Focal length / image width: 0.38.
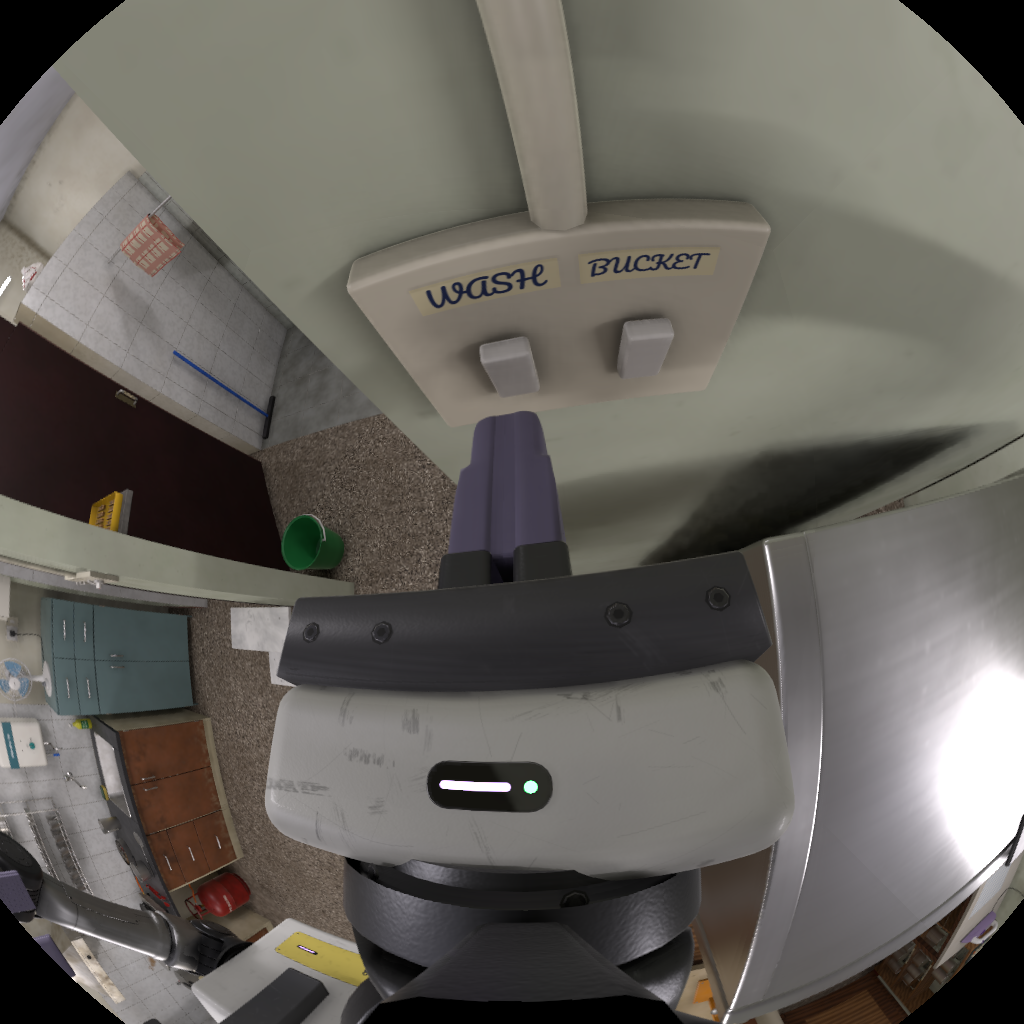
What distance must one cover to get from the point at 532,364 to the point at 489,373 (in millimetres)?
16

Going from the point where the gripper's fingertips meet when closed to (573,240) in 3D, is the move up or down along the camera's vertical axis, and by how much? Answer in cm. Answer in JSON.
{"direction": "up", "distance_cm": 5.5}

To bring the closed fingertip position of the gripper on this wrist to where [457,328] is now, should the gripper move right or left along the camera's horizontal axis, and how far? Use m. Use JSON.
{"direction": "left", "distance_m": 0.020}

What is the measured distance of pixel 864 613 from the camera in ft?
0.667

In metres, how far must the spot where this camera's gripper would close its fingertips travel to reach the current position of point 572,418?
0.103

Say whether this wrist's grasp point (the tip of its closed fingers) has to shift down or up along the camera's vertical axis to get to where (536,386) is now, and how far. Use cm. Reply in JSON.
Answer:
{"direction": "up", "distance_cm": 3.1}

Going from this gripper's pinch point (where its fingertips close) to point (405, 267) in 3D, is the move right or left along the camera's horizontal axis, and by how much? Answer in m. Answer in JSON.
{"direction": "left", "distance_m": 0.032}

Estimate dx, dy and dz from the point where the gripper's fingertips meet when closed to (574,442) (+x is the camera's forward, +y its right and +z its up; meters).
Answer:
(0.123, 0.040, 0.028)

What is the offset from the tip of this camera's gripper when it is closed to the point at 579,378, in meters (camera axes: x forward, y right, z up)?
(0.024, 0.026, 0.037)

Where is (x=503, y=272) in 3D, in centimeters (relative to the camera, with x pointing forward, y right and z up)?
(9.6, -0.2, 6.8)

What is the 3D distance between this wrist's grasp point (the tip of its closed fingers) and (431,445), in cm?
12.1

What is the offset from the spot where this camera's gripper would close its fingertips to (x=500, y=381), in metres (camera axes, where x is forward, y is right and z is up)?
(0.008, -0.006, 0.030)

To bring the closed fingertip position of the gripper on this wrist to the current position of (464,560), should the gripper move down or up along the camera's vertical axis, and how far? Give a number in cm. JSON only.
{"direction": "down", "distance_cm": 2.9}

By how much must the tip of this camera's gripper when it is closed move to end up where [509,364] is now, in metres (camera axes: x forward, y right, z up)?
(-0.004, -0.003, 0.032)

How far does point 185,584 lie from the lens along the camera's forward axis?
34.22 inches

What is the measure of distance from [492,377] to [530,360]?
16 millimetres

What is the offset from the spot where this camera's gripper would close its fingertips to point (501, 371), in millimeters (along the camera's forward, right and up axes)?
(0, -6, 31)

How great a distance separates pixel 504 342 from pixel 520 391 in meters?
0.030

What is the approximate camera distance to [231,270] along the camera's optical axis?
1803 millimetres

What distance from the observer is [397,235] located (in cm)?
9.2
